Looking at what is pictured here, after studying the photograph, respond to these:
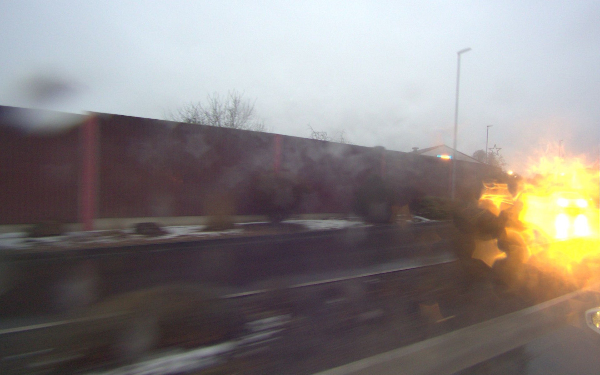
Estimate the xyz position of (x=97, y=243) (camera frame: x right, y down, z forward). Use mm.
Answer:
(-4788, 1201, 7186)

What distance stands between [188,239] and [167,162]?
3.25m

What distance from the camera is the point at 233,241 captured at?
8389 millimetres

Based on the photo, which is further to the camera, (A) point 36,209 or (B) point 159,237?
(A) point 36,209

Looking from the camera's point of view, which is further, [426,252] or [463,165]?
[463,165]

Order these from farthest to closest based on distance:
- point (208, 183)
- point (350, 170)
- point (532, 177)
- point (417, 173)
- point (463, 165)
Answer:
point (532, 177)
point (463, 165)
point (417, 173)
point (350, 170)
point (208, 183)

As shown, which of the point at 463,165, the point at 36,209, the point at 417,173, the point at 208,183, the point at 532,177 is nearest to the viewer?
the point at 36,209

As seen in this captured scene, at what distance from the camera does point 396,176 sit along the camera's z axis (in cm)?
1592

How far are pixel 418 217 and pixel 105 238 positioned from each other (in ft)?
38.1

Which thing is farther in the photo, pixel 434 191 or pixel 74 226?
pixel 434 191

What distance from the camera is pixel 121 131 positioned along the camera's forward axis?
30.4 feet

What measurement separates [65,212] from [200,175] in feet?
12.6

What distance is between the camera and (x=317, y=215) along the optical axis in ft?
43.1

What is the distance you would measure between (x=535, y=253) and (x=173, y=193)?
9929 mm

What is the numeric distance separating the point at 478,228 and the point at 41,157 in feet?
34.8

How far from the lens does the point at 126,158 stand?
9.39 meters

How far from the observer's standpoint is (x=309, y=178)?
1279 cm

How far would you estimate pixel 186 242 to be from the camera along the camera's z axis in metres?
7.94

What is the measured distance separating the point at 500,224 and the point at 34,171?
10.9 m

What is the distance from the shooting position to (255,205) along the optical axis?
35.7 feet

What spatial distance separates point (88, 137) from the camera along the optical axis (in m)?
8.92

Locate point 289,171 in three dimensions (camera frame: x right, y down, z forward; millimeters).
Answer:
(-431, -617, 10579)

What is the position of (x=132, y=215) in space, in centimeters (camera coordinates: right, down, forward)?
(-528, 77, 957)
